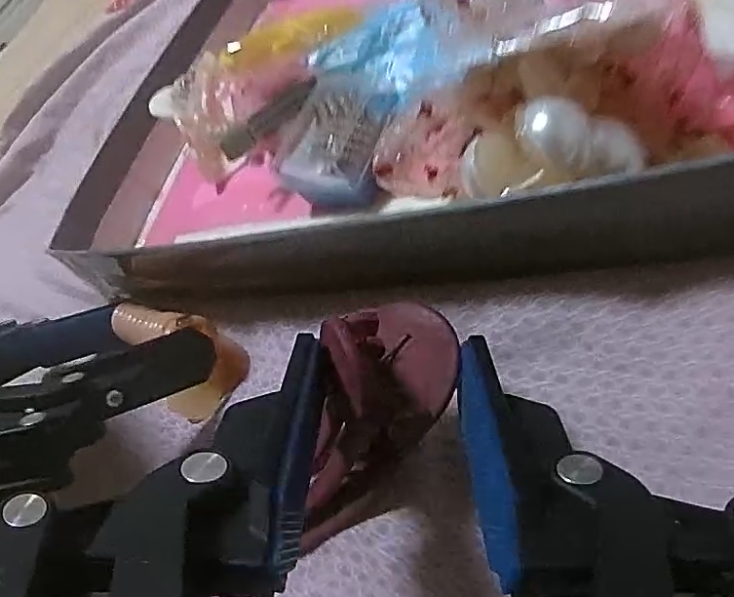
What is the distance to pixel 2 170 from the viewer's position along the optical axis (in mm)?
466

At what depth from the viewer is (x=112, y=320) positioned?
241 mm

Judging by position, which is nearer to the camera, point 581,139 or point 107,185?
point 581,139

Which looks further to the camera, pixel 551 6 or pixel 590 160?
pixel 551 6

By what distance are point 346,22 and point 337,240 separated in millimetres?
132

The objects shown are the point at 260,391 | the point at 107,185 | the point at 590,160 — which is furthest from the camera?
the point at 107,185

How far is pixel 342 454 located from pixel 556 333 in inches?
2.46

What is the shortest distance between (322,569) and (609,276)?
11.0 centimetres

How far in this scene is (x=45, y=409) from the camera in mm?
153

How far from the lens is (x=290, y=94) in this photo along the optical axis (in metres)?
0.23

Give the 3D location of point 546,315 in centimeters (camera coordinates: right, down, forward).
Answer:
(4.7, 0.5, 15.4)

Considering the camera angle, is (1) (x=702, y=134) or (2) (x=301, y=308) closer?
(1) (x=702, y=134)

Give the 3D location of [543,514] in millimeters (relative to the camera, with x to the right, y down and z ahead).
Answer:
(24, 31, 77)

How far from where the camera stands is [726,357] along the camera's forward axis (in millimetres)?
123

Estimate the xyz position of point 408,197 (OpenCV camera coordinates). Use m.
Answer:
(0.014, -0.035, 0.204)

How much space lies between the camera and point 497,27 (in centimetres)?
16.3

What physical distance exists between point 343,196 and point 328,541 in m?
0.12

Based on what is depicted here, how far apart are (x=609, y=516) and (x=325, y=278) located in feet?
0.43

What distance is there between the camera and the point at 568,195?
125 mm

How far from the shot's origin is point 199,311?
233 millimetres

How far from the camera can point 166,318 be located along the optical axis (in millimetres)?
217

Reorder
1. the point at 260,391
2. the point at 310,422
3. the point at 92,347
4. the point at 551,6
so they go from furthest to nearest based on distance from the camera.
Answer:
the point at 92,347 > the point at 260,391 > the point at 551,6 > the point at 310,422
